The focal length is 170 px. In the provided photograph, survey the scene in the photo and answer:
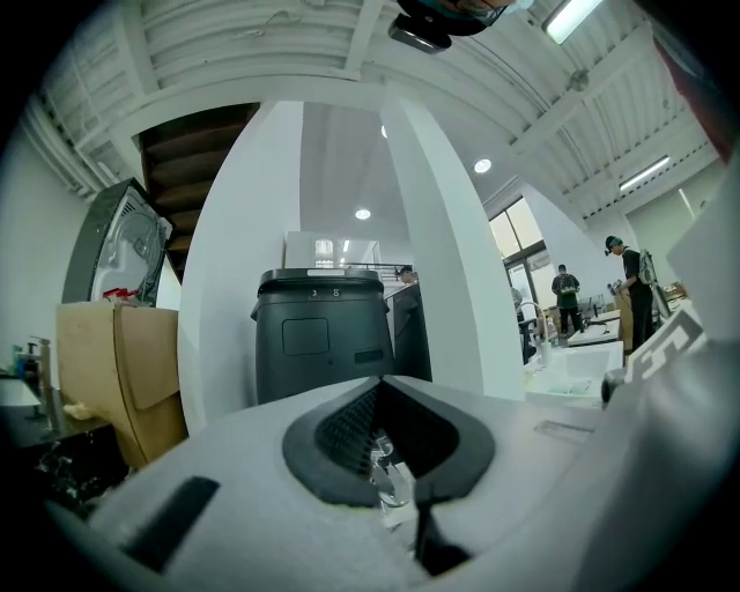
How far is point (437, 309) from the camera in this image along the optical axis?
566 millimetres

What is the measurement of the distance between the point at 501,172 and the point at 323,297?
5.99 m

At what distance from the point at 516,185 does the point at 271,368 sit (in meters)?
6.64

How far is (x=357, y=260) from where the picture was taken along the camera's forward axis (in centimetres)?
598.4

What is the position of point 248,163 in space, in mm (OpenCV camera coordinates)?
(-619, -638, 626)

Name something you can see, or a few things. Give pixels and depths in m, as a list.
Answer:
- dark grey bin (322,335): 0.581 m

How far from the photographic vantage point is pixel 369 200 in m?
5.07

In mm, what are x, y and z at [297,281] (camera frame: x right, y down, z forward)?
(-270, -43, 585)

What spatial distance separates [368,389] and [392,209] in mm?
6123

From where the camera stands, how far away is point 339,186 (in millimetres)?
4495

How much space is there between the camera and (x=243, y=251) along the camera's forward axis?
72.3 cm

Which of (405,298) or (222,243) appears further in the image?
(405,298)

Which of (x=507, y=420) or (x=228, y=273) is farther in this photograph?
(x=228, y=273)

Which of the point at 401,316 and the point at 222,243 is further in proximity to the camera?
the point at 401,316

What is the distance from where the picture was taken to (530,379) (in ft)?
1.78

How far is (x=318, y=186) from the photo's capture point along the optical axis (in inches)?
172.49

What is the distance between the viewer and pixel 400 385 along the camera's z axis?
96 millimetres

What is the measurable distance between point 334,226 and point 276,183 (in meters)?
4.83
